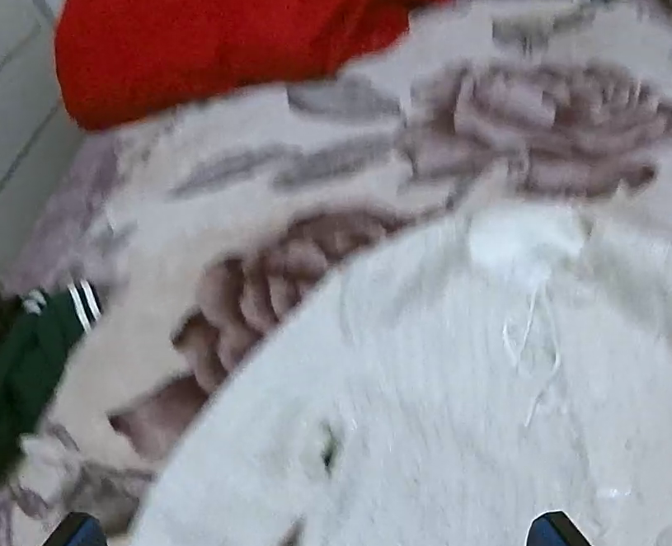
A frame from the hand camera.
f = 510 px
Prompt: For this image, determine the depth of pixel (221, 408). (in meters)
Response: Its depth is about 0.462m.

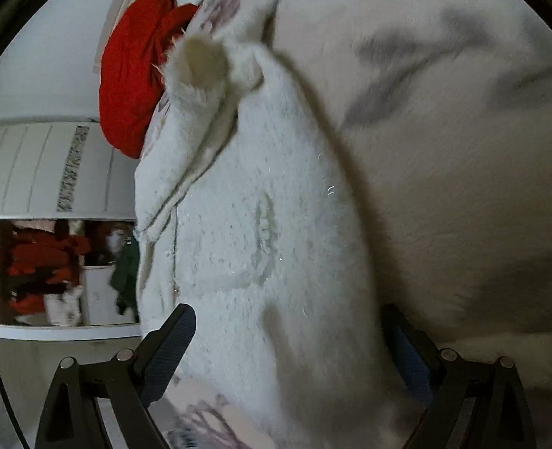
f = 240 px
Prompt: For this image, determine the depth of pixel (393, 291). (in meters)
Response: Its depth is about 0.096m.

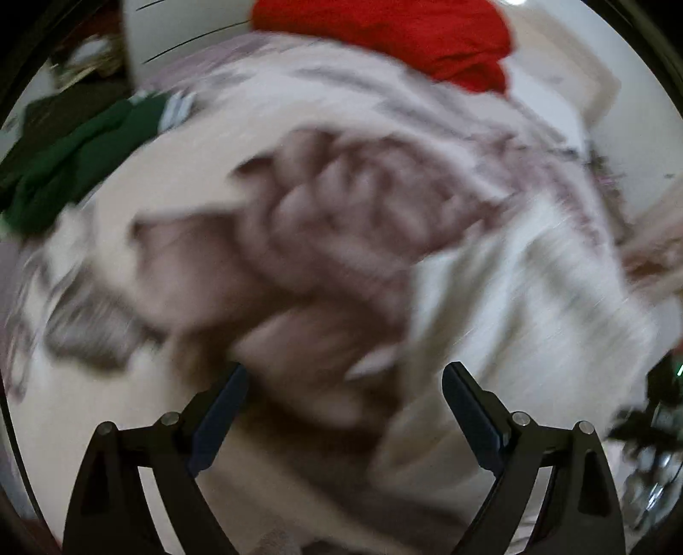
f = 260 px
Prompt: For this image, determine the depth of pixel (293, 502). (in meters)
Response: Its depth is about 0.151m.

